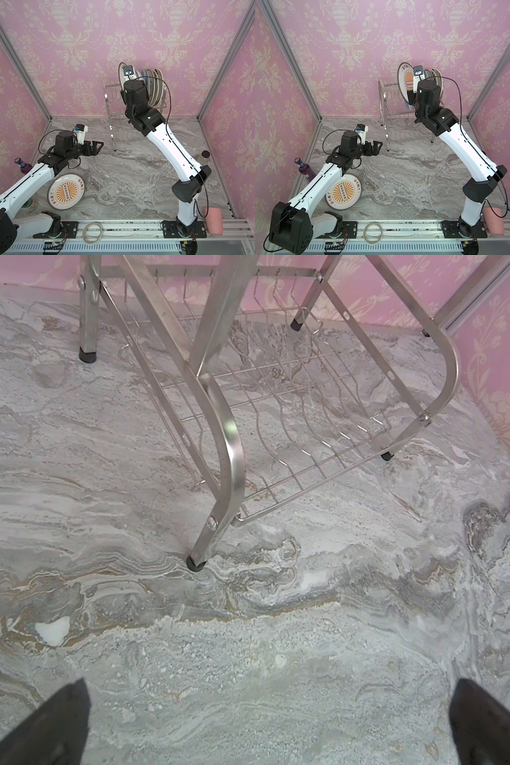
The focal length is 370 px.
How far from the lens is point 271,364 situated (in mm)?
492

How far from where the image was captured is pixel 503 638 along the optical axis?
446mm

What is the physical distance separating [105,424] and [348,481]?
280 mm

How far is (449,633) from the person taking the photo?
41.8 cm

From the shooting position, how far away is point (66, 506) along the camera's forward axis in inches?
12.32

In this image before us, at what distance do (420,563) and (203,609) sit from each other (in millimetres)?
272

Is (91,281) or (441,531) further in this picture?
(441,531)

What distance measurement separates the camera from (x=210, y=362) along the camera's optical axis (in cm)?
21.7

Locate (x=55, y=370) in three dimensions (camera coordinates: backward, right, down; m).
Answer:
(-0.361, -0.191, -0.126)

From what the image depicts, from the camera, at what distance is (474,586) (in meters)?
0.467

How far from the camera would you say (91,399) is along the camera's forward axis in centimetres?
36.4

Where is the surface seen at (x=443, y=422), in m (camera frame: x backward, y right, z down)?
(-0.605, 0.315, -0.137)

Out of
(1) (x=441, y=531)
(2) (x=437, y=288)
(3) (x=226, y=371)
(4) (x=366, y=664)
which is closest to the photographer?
(4) (x=366, y=664)

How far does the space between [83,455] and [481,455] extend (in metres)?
0.603

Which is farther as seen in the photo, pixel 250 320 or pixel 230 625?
pixel 250 320

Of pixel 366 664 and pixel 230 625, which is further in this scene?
pixel 366 664

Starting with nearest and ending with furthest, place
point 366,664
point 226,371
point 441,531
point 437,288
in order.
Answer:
point 366,664 < point 226,371 < point 441,531 < point 437,288

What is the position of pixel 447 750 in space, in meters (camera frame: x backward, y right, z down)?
(-0.356, 0.182, 0.210)

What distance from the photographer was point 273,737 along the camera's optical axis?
30.2cm

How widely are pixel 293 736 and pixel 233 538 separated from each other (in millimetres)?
161

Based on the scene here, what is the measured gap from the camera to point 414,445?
1.795 ft

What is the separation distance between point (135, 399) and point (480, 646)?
460 mm

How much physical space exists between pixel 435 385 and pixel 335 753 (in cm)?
58.3
